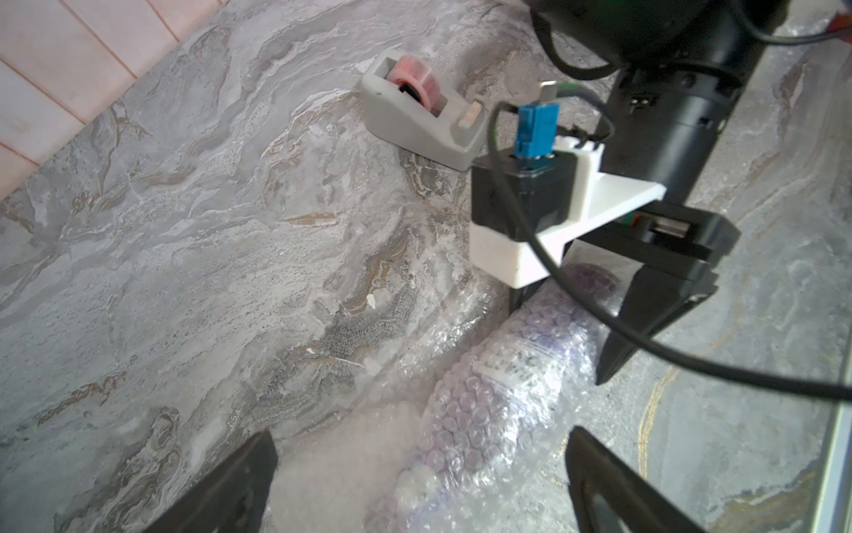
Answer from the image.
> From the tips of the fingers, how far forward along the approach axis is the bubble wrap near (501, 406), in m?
About 0.060 m along the axis.
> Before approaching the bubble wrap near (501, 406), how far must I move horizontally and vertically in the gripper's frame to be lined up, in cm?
Shift 4.8 cm right and 5.5 cm down.
